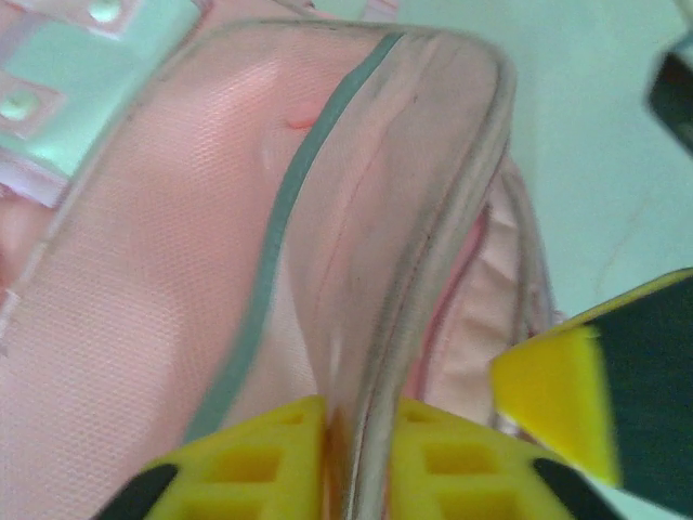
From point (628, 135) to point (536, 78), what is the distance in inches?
4.06

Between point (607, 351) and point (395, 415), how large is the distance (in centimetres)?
4.9

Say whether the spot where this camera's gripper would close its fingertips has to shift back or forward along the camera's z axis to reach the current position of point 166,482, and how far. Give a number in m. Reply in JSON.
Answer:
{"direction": "back", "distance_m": 0.034}

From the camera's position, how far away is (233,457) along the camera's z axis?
0.070 m

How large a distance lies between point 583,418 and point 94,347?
6.04 inches

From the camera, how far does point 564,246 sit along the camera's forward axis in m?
0.335

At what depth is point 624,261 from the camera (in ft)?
1.140

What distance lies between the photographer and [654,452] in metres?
0.085

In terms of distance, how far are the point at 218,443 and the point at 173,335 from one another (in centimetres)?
9.5

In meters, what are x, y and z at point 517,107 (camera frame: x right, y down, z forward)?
(0.144, -0.127, 0.360)

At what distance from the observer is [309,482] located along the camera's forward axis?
0.062 m

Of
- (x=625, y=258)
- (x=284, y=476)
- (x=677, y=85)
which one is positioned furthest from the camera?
(x=625, y=258)

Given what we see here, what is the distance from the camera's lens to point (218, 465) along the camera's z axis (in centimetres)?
6.6

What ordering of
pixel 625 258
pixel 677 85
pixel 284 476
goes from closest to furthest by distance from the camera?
pixel 284 476 < pixel 677 85 < pixel 625 258

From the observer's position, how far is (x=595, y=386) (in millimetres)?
91

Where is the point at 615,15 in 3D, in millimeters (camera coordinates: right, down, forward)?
(273, -246, 429)

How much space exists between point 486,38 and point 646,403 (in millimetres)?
368

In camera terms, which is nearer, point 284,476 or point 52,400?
point 284,476

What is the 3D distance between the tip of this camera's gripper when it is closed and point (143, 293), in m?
0.103

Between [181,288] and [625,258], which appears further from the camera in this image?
[625,258]

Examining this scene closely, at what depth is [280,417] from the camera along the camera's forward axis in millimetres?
80

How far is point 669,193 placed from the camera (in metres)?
0.383

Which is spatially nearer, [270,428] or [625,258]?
[270,428]

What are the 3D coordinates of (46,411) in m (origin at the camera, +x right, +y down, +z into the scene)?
(-0.104, 0.053, 0.145)

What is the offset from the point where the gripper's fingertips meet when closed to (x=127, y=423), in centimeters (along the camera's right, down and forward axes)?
(-7.7, 2.2, 5.1)

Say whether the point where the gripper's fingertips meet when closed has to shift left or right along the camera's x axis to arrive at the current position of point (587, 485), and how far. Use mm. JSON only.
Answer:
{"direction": "right", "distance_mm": 31}

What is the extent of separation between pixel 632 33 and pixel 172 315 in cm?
51.3
